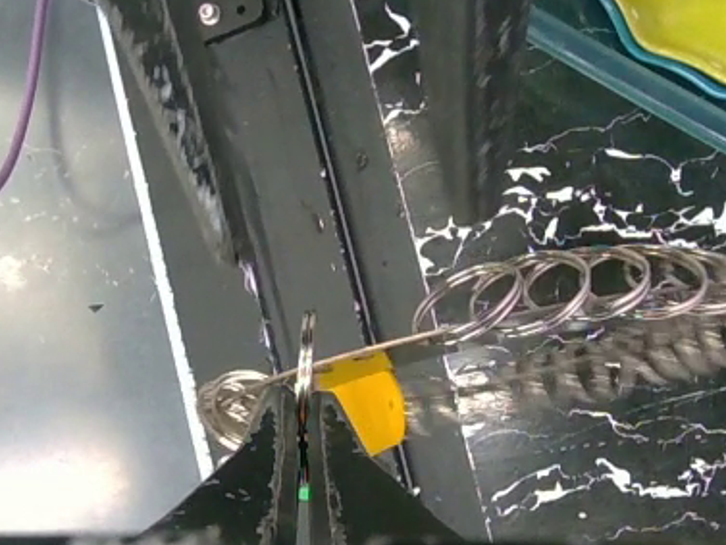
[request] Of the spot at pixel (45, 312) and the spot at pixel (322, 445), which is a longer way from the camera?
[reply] the spot at pixel (45, 312)
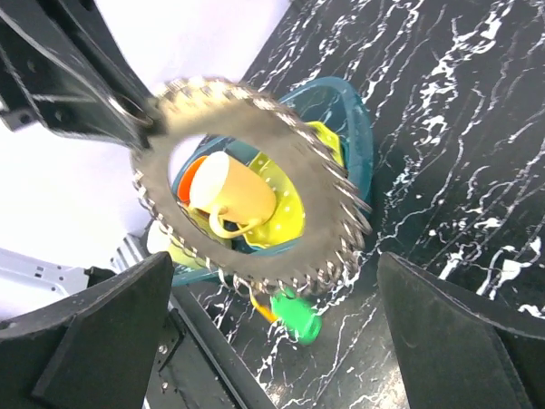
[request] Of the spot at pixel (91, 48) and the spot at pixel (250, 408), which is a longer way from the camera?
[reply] the spot at pixel (250, 408)
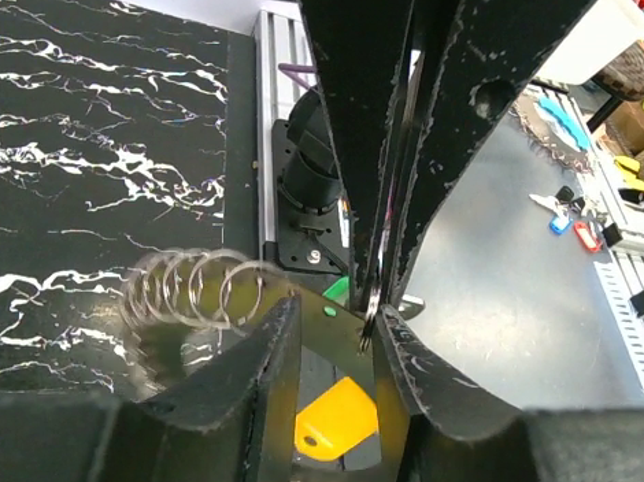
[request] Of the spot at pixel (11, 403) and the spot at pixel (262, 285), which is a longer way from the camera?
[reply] the spot at pixel (262, 285)
